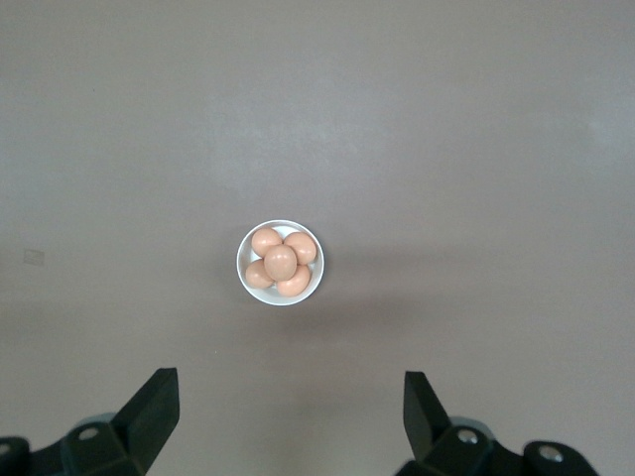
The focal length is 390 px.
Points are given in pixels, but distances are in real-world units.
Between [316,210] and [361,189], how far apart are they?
0.07 meters

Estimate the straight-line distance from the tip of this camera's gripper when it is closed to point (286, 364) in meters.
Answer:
0.45

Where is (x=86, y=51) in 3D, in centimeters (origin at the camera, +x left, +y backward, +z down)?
(32.3, -52.7, -26.2)

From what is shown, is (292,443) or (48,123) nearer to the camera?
(48,123)

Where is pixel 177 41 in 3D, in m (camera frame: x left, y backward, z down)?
(0.198, -0.527, -0.275)

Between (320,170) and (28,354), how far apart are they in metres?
0.53

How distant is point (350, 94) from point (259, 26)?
0.16 metres

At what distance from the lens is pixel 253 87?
53.6cm

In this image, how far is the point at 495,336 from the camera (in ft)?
1.94

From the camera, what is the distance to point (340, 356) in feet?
1.94

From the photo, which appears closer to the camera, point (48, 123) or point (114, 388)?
point (48, 123)

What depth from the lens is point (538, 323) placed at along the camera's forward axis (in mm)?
588

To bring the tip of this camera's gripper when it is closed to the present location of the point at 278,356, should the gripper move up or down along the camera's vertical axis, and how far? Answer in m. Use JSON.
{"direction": "down", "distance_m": 0.120}

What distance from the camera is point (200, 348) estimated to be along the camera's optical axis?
587 mm

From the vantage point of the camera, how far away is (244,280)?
0.53 m

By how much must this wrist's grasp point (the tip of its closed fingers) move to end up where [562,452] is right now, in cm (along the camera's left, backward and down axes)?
(-7.1, 7.0, -0.7)

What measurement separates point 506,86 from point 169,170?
49.5cm

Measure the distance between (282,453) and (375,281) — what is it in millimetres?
319

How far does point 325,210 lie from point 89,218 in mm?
346

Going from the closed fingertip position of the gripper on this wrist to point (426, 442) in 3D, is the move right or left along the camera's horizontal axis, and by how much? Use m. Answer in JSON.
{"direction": "right", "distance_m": 0.043}

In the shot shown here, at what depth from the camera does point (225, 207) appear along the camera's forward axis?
55.9cm

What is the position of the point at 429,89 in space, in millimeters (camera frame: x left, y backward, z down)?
(-154, -539, -212)

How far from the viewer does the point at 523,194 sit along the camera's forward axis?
1.840 feet

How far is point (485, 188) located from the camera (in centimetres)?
55.9

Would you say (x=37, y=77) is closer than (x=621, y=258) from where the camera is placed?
Yes
